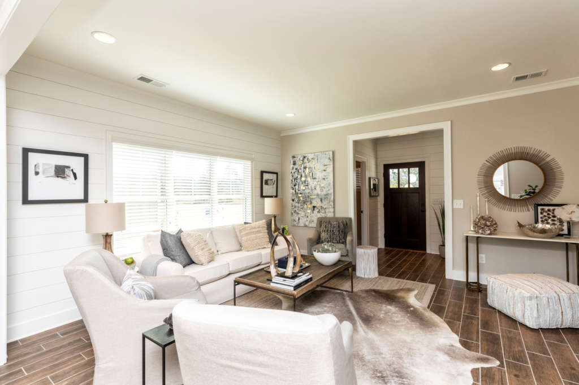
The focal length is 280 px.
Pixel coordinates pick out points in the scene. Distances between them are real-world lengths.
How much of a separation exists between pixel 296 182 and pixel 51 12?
4.45m

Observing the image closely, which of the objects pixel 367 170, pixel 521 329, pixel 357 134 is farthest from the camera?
pixel 367 170

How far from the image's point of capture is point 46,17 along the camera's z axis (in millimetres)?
1607

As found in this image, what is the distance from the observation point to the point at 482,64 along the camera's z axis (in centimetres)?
293

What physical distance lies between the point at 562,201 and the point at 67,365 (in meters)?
5.40

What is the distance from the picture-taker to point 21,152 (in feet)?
8.60

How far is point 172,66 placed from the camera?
9.59ft

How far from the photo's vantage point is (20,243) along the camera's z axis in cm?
261

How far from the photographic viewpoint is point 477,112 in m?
3.94

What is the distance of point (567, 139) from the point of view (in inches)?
135

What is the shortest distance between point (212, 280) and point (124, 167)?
1.73 meters

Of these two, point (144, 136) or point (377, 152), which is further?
point (377, 152)

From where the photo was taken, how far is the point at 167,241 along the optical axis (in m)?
3.25

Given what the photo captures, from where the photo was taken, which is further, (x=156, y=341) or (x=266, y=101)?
(x=266, y=101)

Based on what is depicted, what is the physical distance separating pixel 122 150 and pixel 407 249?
576 centimetres

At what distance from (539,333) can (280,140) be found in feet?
15.8

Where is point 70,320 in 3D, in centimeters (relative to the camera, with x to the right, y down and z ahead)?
(-227, 133, 292)

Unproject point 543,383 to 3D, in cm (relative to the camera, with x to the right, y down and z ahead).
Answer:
(169, 128, 188)

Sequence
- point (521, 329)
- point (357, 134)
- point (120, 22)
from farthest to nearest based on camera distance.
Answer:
1. point (357, 134)
2. point (521, 329)
3. point (120, 22)

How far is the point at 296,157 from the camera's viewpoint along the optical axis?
5.71 metres

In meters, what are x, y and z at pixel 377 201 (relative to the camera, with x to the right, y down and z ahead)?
(2.08, 0.22, 6.64)

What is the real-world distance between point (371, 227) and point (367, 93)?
3.51 m
